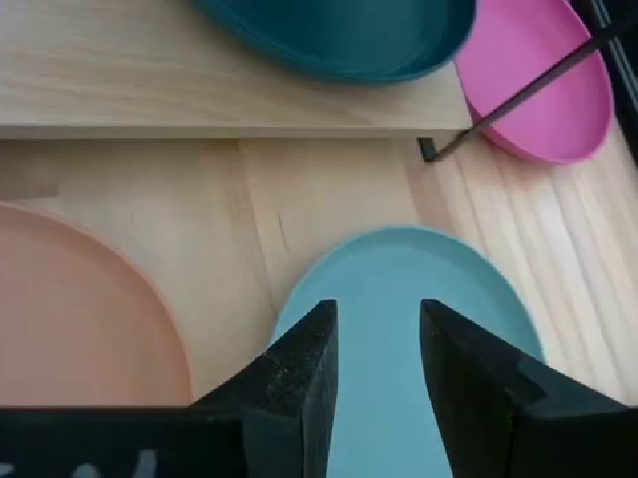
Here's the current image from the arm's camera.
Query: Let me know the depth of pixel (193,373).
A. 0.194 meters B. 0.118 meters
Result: A.
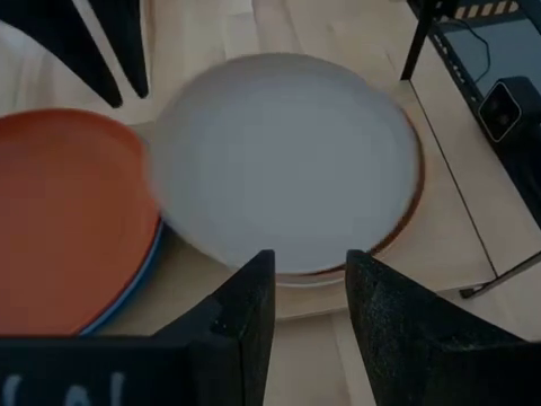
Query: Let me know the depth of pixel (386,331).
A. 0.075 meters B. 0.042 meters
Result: A.
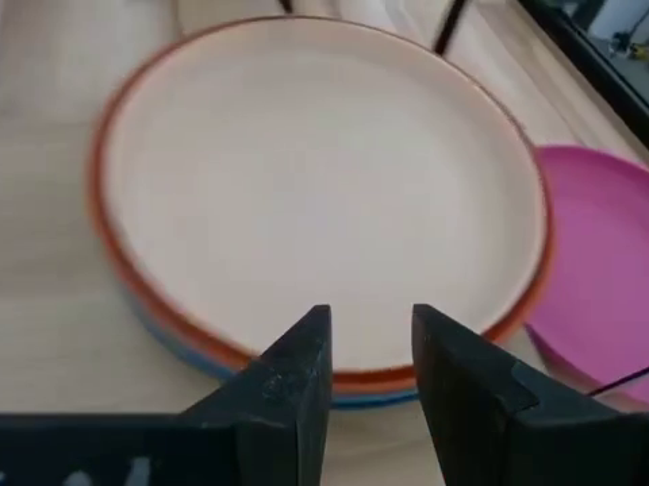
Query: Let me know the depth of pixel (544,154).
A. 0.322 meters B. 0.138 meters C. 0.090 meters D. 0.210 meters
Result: A.
